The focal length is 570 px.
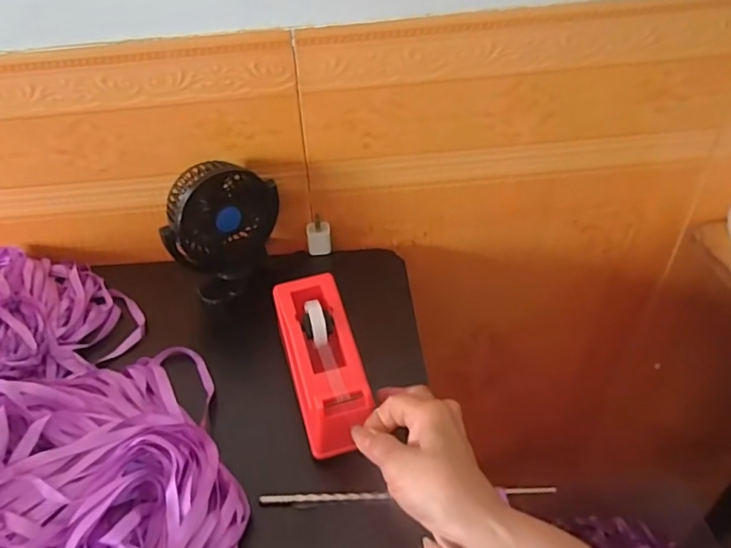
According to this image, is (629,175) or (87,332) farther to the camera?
(629,175)

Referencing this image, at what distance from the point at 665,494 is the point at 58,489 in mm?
1113

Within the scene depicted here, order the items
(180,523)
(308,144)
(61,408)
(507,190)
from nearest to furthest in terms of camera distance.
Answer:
(180,523) < (61,408) < (308,144) < (507,190)

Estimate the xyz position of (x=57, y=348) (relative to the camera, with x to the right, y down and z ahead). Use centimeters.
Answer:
(-30.8, 7.5, 54.8)

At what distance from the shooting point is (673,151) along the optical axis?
2.181 ft

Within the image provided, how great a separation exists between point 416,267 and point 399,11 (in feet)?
1.04

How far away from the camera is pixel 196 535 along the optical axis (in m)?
0.40

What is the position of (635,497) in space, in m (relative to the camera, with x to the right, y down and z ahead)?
(0.514, 0.425, 1.166)

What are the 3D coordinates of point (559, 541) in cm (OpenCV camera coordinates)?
(11.1, 15.4, 34.9)

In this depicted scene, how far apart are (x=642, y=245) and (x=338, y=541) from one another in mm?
520

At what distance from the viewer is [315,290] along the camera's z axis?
1.737 feet

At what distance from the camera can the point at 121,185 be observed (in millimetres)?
616

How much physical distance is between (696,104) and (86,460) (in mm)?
677

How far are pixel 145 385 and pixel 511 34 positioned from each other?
0.47 m

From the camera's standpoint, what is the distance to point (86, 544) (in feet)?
1.27

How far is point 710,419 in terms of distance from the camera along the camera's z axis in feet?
3.27

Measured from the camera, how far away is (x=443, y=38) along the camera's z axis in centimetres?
53.3

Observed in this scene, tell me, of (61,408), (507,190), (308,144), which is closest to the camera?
(61,408)

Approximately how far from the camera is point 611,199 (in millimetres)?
688

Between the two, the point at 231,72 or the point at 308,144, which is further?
the point at 308,144

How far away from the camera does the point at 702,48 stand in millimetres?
578

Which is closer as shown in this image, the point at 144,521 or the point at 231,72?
the point at 144,521

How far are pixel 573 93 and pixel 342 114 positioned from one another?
0.784ft
